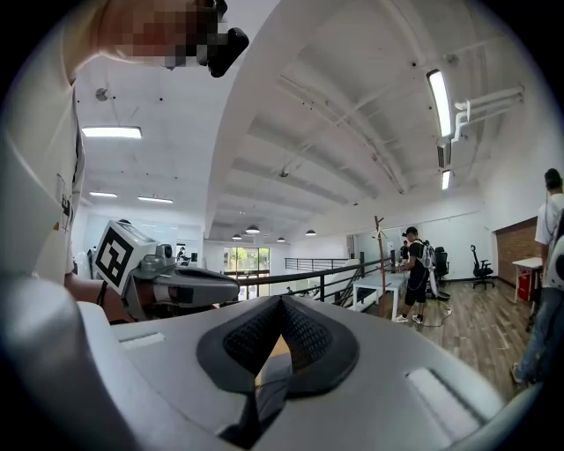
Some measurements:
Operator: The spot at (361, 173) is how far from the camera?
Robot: Approx. 370.7 centimetres.
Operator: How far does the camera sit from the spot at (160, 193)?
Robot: Approx. 425.2 centimetres.
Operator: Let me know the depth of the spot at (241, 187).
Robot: Approx. 447.8 centimetres.
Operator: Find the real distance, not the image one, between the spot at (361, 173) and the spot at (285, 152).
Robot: Approx. 255.6 centimetres.
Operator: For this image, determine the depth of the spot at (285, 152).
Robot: Approx. 306.2 centimetres.
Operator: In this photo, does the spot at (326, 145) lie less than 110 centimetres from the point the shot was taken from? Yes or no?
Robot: No.
